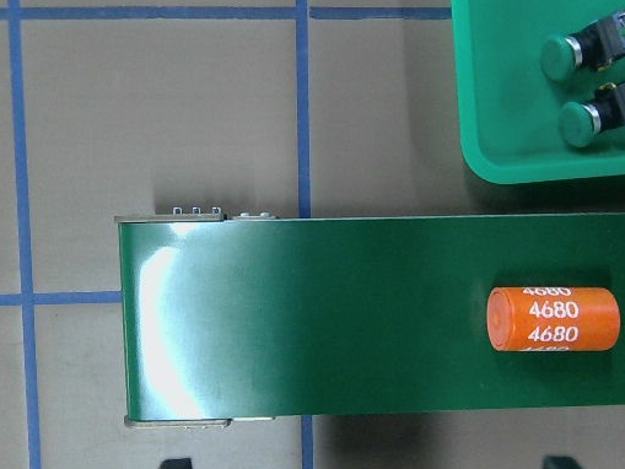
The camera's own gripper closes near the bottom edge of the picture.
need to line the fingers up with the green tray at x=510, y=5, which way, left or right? Right, I think.
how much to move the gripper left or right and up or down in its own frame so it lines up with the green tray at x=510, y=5 It's 14.5 cm right and 23.9 cm up.
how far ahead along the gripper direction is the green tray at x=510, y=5 I'd say 35.2 cm.
